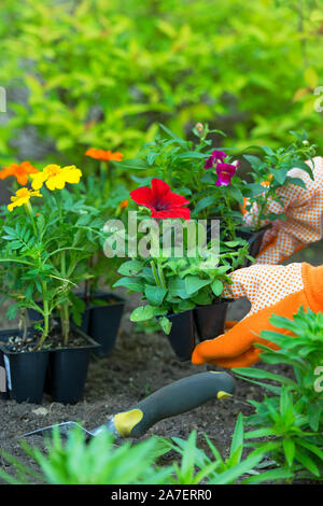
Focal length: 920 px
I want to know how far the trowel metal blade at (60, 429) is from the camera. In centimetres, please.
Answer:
98.0cm
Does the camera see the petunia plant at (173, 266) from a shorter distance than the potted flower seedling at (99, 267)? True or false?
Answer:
true
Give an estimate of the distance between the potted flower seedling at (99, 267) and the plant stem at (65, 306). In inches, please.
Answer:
4.4in
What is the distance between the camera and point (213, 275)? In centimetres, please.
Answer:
94.9cm
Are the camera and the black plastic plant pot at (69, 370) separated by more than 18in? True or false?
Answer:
true
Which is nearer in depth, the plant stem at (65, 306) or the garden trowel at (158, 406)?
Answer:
the garden trowel
